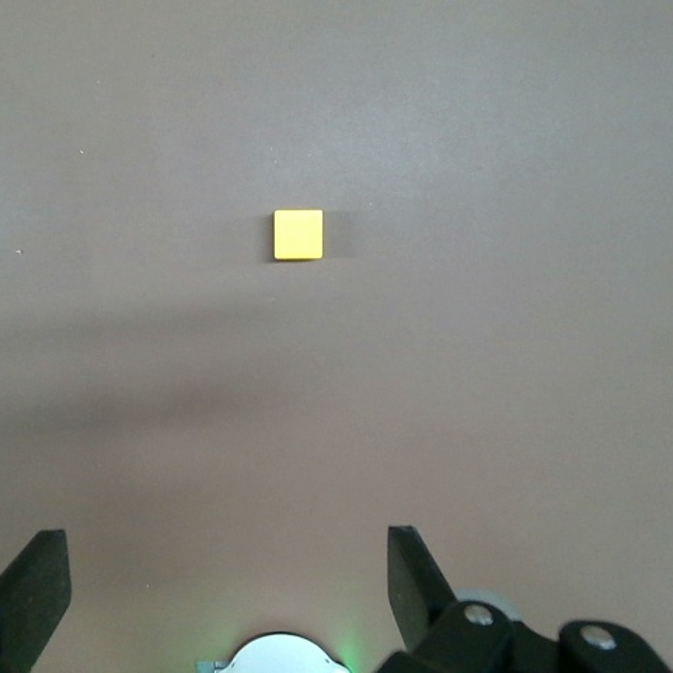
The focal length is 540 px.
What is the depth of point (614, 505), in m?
0.668
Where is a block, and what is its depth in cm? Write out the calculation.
Position in the image: (296, 227)
Endpoints: (298, 211), (298, 260)
Size in pixels = 260 - 211 = 49 px
Actual size: about 5.0 cm
Distance = focal length * actual size / size in pixels = 540 * 5.0 / 49 = 55.1 cm
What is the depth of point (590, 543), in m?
0.680
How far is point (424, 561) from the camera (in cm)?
12.7
